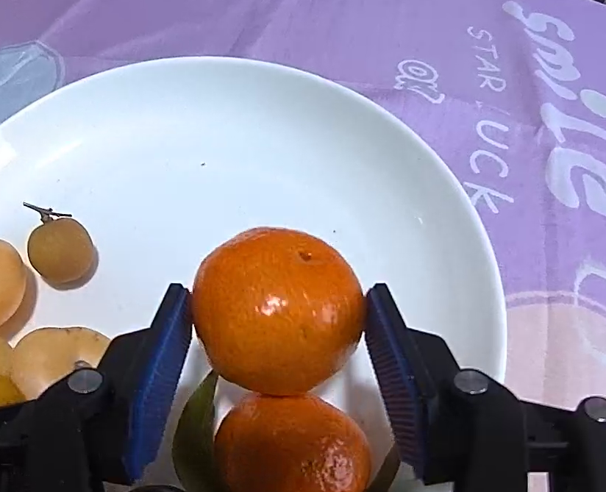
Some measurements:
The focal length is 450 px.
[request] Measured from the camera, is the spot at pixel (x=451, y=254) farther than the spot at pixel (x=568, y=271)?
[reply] no
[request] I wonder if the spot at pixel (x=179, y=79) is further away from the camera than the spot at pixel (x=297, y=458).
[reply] yes
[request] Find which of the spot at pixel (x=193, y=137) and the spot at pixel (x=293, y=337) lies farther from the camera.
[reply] the spot at pixel (x=193, y=137)
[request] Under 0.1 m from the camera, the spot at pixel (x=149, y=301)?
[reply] no
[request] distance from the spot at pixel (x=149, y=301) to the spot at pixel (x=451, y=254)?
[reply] 0.125 m
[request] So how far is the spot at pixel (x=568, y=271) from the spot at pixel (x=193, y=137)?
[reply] 0.206 m
